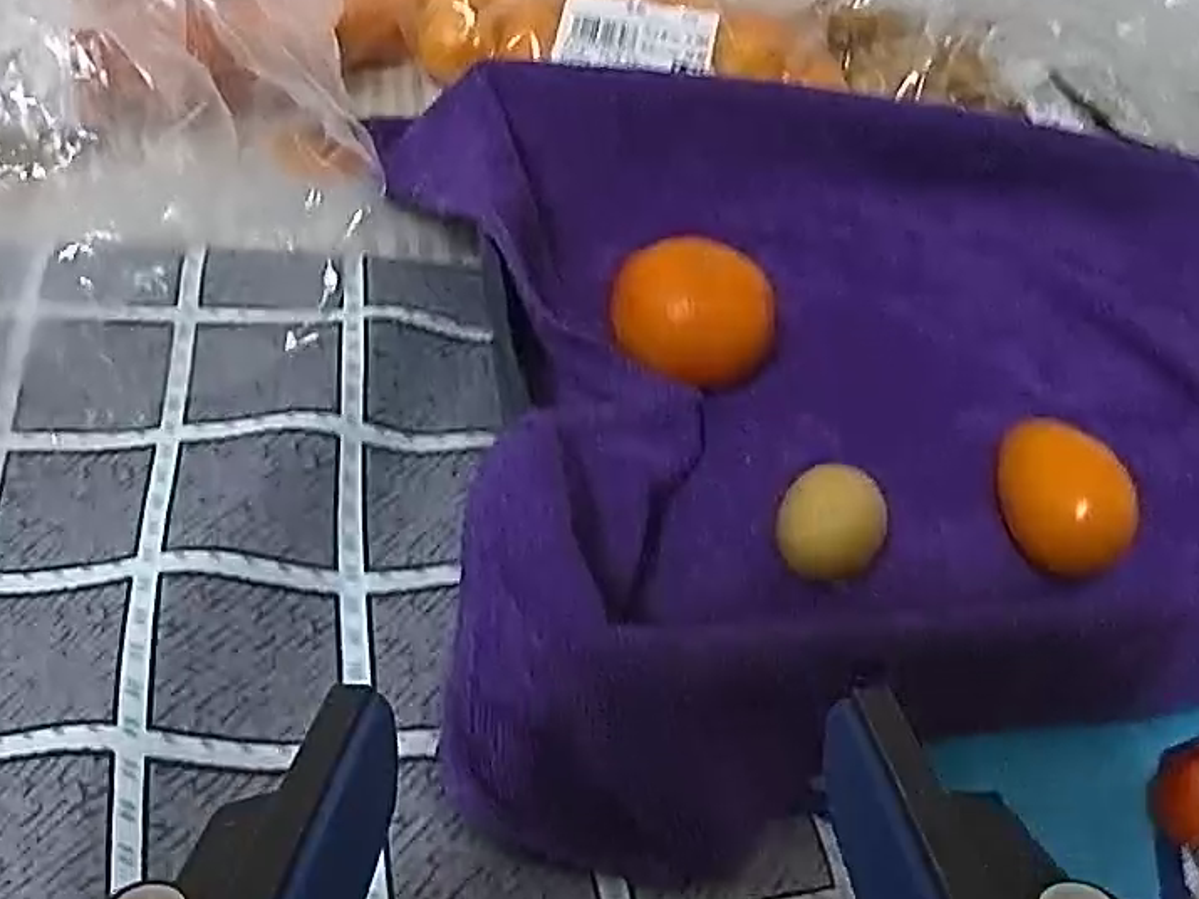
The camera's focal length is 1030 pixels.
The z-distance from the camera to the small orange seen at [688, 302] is 24.1 centimetres.
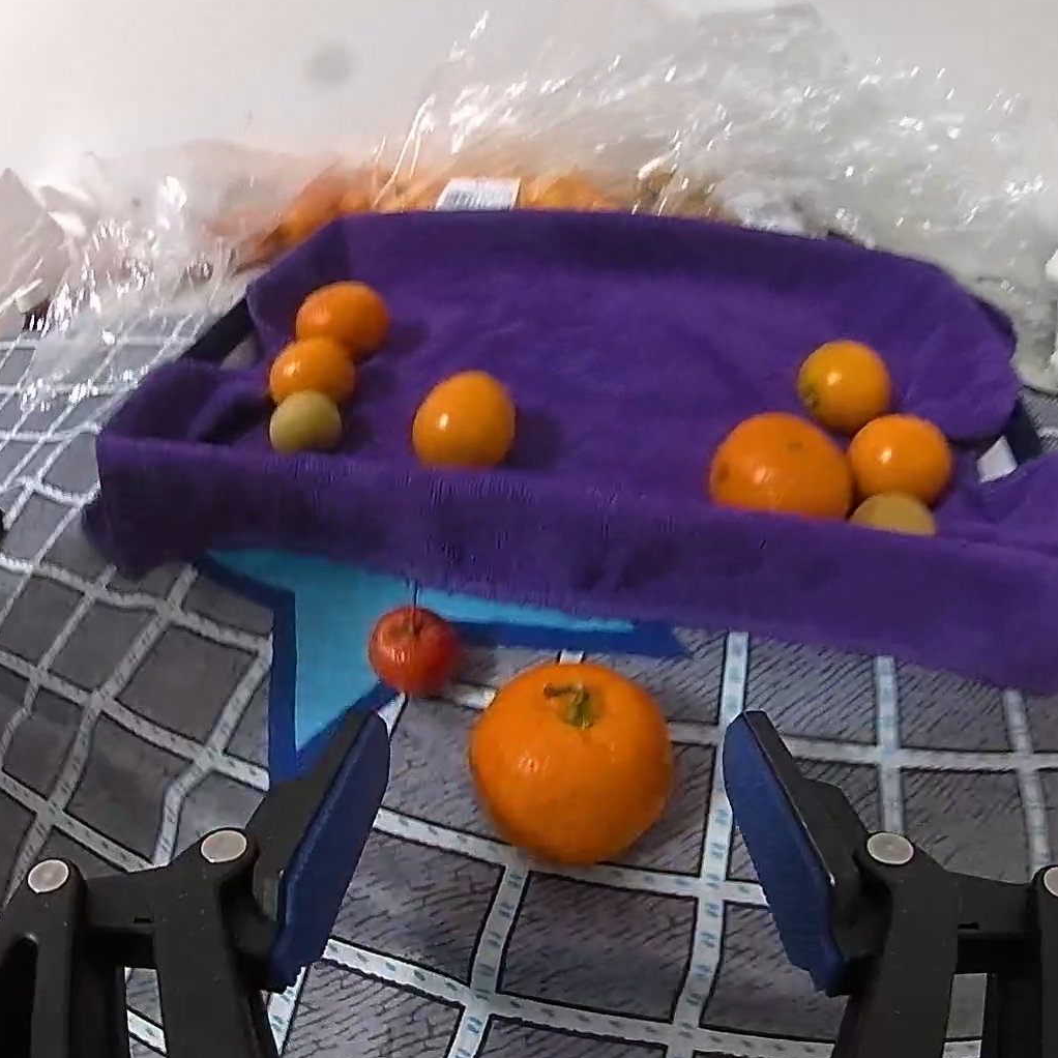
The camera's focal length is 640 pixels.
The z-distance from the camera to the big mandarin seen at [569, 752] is 11.6 centimetres.
